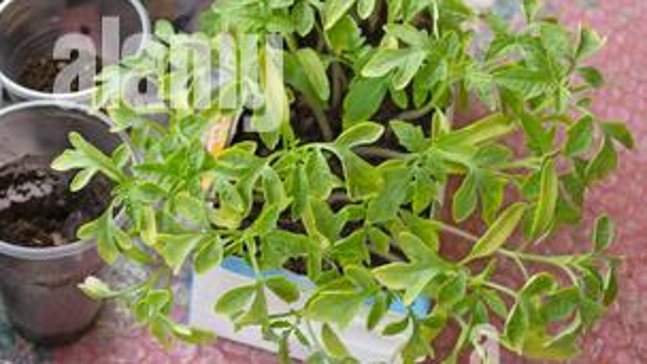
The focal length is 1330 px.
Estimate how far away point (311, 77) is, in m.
0.493
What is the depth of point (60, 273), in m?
0.549
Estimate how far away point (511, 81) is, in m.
0.468
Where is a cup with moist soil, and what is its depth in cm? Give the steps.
Pixel: (32, 216)
Opposite edges: (18, 105), (50, 343)
Span in the image = √((50 − 18)² + (343 − 105)²) = 240 px
True span ≈ 10.4 cm
Depth = focal length × true span ÷ span in the image = 1330 × 10.4 ÷ 240 = 57.6 cm
